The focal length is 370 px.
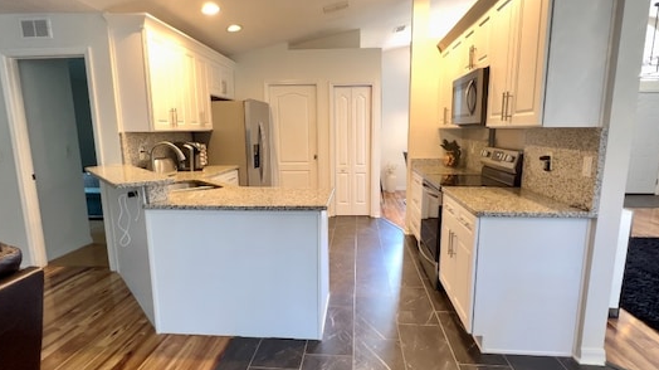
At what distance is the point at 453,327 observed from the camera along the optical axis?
8.41 ft

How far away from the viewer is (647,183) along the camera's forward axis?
701 centimetres

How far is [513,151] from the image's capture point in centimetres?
305

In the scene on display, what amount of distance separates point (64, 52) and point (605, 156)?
160 inches

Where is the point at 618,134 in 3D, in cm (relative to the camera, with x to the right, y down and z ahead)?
(153, -27, 200)

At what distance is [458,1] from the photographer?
488 centimetres

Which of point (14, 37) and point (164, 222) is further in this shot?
point (14, 37)

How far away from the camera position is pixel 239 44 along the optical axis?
4.96 m

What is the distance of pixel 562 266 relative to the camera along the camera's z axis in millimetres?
2157

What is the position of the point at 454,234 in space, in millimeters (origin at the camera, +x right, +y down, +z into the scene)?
(867, 347, 2579)

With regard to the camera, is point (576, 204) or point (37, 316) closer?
point (37, 316)

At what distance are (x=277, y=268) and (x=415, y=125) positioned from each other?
113 inches

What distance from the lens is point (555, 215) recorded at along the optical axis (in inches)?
82.7

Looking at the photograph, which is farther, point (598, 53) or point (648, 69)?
point (648, 69)

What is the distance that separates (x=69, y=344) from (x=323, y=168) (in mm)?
3850

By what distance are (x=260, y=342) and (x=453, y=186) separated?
1.82 metres

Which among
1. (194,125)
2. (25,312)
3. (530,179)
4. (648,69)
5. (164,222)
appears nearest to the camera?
(25,312)

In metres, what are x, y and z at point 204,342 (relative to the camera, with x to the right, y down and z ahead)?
(-0.82, 1.03, 2.39)

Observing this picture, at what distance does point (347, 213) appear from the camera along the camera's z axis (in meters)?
5.75

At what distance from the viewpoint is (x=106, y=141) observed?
334 centimetres

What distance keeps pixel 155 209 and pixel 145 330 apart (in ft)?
2.90

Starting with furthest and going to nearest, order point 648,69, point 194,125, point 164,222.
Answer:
point 648,69, point 194,125, point 164,222

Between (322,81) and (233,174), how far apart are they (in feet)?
6.64
